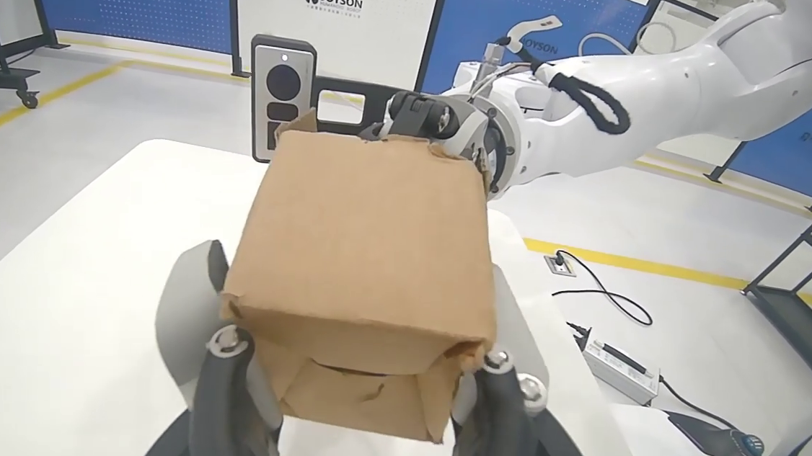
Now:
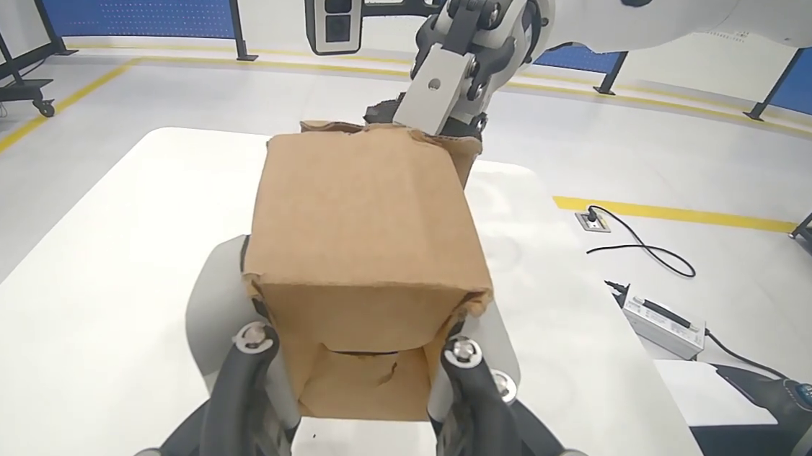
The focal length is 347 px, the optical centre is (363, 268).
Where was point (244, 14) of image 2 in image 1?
[243, 32]
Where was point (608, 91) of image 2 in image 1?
hidden
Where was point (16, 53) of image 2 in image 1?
[6, 41]
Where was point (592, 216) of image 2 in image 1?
[559, 260]
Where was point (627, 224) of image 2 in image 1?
[592, 270]
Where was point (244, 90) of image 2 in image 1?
[235, 106]
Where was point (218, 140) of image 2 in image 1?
[209, 156]
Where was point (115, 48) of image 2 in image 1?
[108, 48]
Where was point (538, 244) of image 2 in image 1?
[509, 286]
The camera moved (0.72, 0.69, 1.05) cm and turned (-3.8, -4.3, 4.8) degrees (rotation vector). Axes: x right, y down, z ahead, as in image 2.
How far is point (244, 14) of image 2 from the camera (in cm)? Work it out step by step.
In image 1: (243, 32)
Lens distortion: too large to triangulate
Depth ≈ 244.1 cm
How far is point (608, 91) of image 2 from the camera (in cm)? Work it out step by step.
In image 1: hidden, so can't triangulate
Depth ≈ 268.7 cm
